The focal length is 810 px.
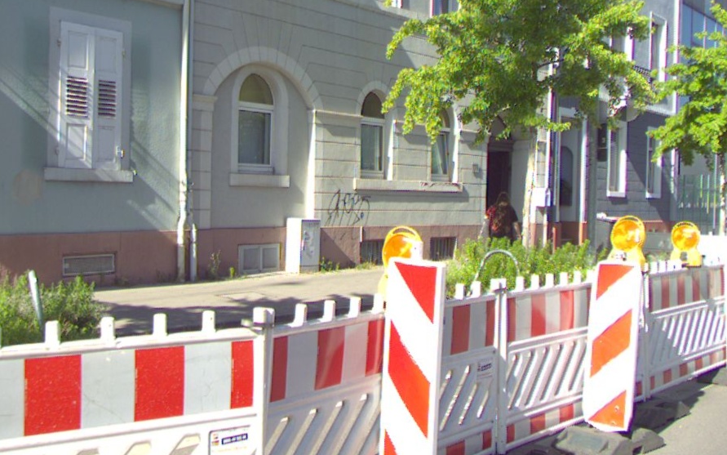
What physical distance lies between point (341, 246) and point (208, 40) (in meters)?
4.88

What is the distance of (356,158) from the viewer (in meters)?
16.2

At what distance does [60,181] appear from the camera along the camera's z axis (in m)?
10.7

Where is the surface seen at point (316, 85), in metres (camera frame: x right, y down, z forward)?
(-0.90, -2.53, 15.10)

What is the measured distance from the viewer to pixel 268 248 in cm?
1449

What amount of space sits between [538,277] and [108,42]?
24.1 feet

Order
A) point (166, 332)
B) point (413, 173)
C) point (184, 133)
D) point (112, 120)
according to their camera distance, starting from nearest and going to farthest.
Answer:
1. point (166, 332)
2. point (112, 120)
3. point (184, 133)
4. point (413, 173)

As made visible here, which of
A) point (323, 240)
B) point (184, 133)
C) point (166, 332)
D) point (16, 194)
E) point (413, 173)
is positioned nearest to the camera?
point (166, 332)

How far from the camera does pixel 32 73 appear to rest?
1029 cm

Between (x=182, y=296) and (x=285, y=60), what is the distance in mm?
5291

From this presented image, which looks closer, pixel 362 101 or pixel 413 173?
pixel 362 101

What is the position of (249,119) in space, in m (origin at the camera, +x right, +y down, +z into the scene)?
(-2.11, -1.91, 14.85)

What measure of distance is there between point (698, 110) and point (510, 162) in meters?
5.14

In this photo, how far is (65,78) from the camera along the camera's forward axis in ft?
35.1

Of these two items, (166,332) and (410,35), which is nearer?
(166,332)

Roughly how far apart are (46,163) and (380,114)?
8.16 meters

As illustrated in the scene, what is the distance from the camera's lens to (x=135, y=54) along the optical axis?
11.7 meters

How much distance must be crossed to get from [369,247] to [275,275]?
11.4ft

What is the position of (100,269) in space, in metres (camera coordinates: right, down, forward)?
(-3.80, 0.59, 11.35)

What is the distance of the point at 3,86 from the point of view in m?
9.94

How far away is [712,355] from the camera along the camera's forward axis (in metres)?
8.05

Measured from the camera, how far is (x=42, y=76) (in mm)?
10403

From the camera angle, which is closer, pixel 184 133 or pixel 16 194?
pixel 16 194
